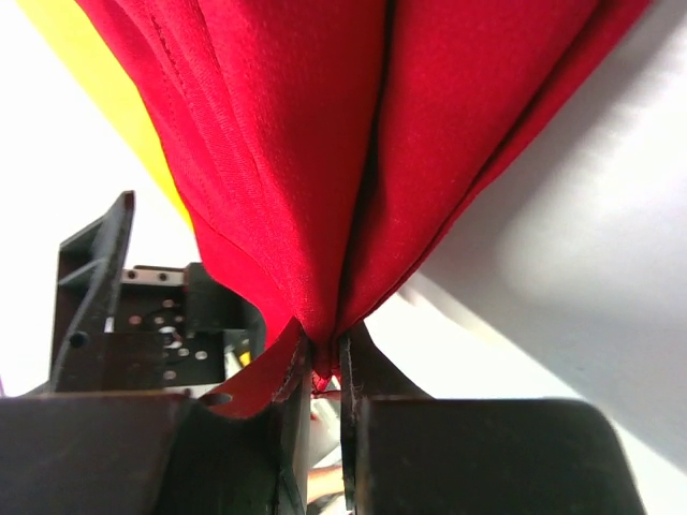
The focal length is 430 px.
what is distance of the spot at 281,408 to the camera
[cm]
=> The camera is 6.4 cm from the spot at 281,408.
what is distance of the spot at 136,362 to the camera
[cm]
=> The camera is 25.7 cm from the spot at 136,362.
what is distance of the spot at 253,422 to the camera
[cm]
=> The camera is 4.2 cm from the spot at 253,422.
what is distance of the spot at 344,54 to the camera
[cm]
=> The camera is 7.3 cm from the spot at 344,54.
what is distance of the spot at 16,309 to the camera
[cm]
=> The camera is 71.9 cm from the spot at 16,309.
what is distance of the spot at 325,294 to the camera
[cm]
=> The camera is 11.3 cm from the spot at 325,294.
